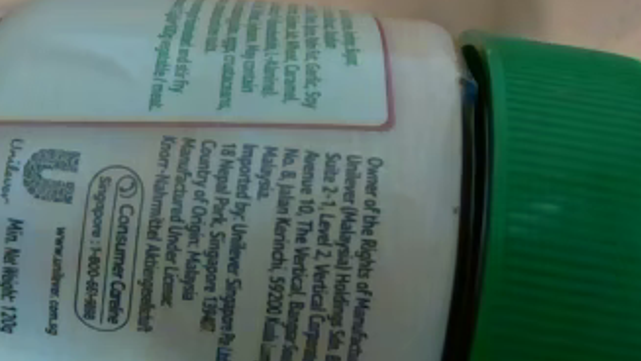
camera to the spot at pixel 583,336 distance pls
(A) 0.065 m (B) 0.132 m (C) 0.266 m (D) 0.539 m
A
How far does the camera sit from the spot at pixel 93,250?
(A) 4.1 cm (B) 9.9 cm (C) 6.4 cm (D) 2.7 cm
C
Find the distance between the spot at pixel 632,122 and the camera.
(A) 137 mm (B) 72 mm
B
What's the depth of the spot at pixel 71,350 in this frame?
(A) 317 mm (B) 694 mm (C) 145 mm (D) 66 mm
D
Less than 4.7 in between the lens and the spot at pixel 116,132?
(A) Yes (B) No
A
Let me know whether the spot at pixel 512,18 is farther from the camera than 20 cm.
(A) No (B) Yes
B
